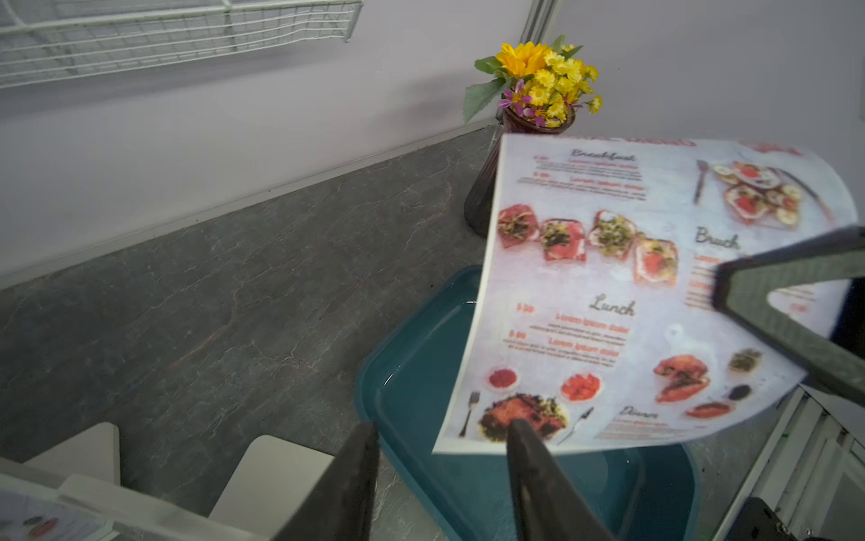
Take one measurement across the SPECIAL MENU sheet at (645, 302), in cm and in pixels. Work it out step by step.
True size ≈ 13.7 cm
Edge pixels: (641, 445), (651, 139)
Size in the image = √((651 - 641)² + (445 - 139)²) = 306 px
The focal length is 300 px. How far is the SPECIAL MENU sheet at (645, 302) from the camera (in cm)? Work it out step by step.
Distance = focal length × true size / size in the image = 300 × 13.7 / 306 = 13.4 cm
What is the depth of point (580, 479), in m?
0.38
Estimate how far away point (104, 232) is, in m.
0.43
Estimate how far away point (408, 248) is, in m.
0.51
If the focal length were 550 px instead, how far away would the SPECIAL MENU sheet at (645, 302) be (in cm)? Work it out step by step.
Distance = focal length × true size / size in the image = 550 × 13.7 / 306 = 24.6 cm
